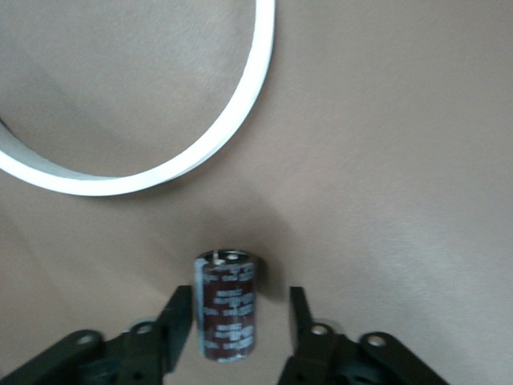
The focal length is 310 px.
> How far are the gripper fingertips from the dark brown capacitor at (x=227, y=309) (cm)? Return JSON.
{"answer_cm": 2.6}
